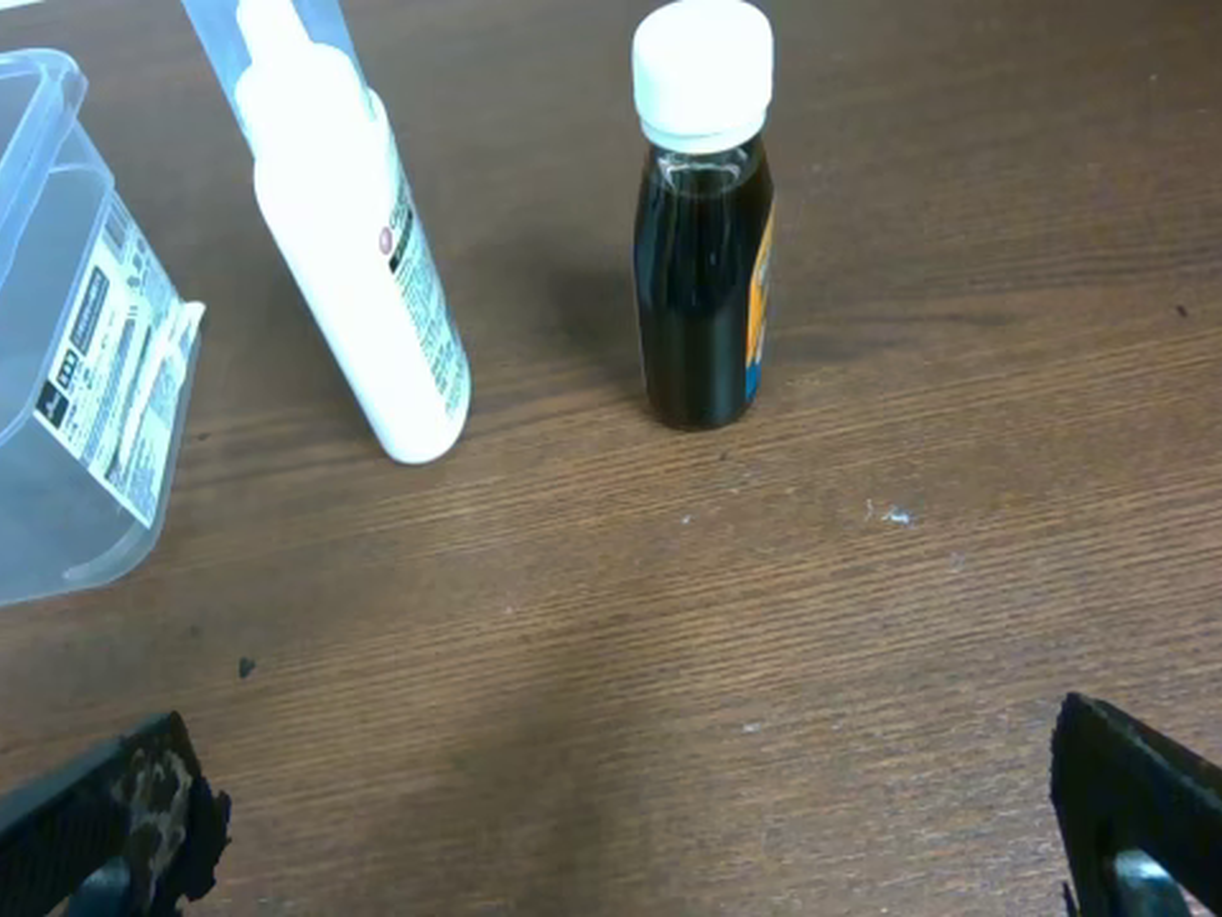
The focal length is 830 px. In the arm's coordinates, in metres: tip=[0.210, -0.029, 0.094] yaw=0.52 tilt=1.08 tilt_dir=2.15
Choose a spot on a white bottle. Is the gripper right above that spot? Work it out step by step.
White bottle: at (329, 179)
Where the gripper would land: (645, 905)
Gap right in the picture ≈ -0.060 m
Gap up in the picture ≈ 0.128 m
Picture right, in the arm's axes = (cos(yaw), sin(yaw)) = (cos(0.52), sin(0.52)) = (0.868, 0.497)
Picture up, in the arm's axes = (-sin(yaw), cos(yaw)) = (-0.497, 0.868)
Move = gap right × picture right + gap up × picture up = -0.060 × (0.868, 0.497) + 0.128 × (-0.497, 0.868) = (-0.116, 0.081) m
Target = tip + move = (0.210, -0.029) + (-0.116, 0.081) = (0.094, 0.052) m
Distance to move = √((-0.116)² + 0.081²) = 0.141 m
Lined up (within 0.02 m)? 0.141 ≥ 0.02, so no
